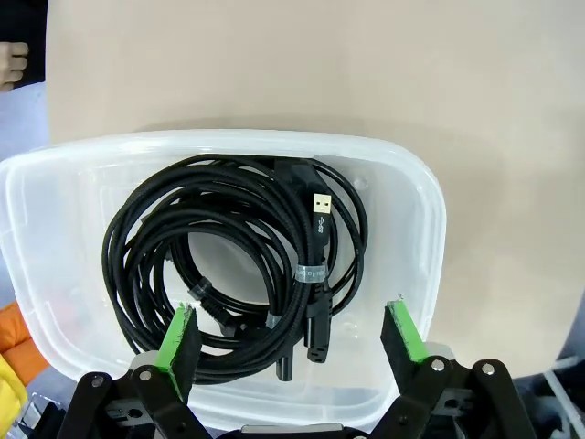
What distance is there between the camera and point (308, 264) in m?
0.204

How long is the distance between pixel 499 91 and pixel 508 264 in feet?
0.518

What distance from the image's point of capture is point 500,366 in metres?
0.085

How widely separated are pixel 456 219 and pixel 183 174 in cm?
22.0

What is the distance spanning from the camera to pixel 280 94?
0.823 ft

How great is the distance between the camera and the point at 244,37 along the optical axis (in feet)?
0.783

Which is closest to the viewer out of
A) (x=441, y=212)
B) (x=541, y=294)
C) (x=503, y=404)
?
(x=503, y=404)

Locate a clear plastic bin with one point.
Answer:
[54, 209]

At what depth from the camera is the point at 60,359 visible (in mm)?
248

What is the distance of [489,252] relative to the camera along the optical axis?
265mm

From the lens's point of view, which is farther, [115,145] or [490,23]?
[490,23]

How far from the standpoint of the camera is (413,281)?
172 millimetres

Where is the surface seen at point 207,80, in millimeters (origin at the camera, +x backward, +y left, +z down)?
(-254, 71, -123)

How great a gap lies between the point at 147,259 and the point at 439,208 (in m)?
0.191

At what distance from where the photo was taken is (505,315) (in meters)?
0.282

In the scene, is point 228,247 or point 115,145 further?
point 228,247

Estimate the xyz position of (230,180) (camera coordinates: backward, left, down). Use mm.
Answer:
(-201, 37, -28)

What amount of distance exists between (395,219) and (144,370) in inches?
8.96
